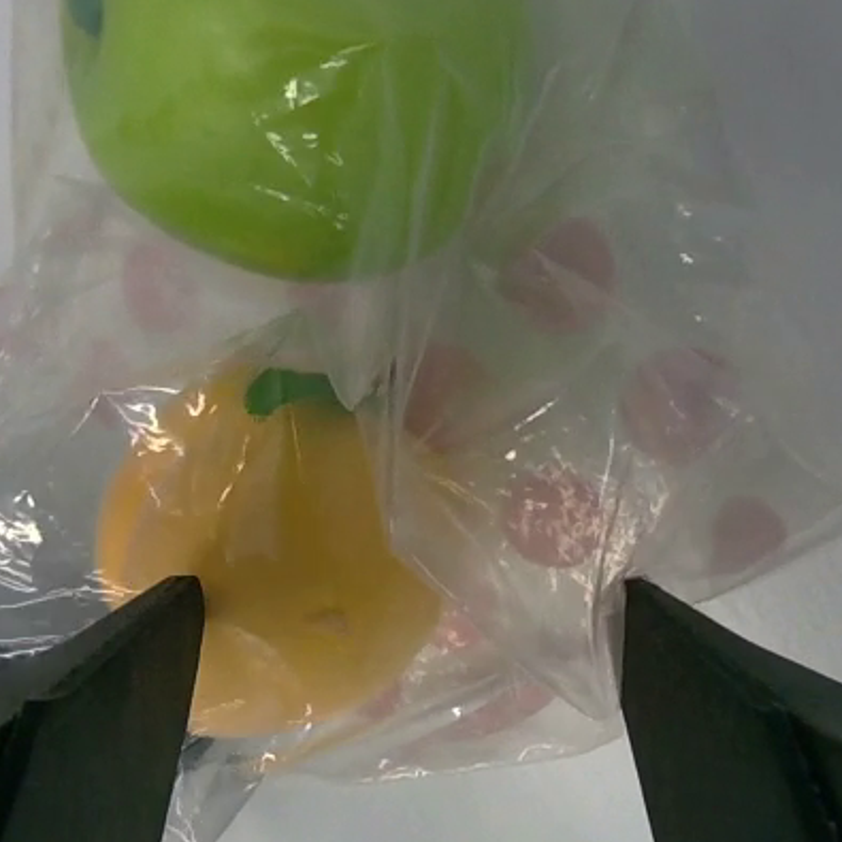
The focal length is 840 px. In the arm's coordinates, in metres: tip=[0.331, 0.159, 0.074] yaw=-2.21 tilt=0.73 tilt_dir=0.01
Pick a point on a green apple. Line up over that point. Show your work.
Green apple: pixel (308, 124)
Spot straight below the gripper: (414, 591)
Gap right in the image ≈ -0.029 m
Gap up in the image ≈ 0.082 m
Image right, in the arm's axes = (cos(yaw), sin(yaw)) = (cos(-2.21), sin(-2.21)) = (-0.597, -0.803)
Image up, in the arm's axes = (-sin(yaw), cos(yaw)) = (0.803, -0.597)
Move = gap right × image right + gap up × image up = -0.029 × (-0.597, -0.803) + 0.082 × (0.803, -0.597) = (0.083, -0.026) m
Goal = tip + move = (0.331, 0.159) + (0.083, -0.026) = (0.414, 0.133) m
Distance to move = √(0.083² + (-0.026)²) = 0.087 m
Lined up to begin with (within 0.02 m)? 0.087 ≥ 0.02, so no
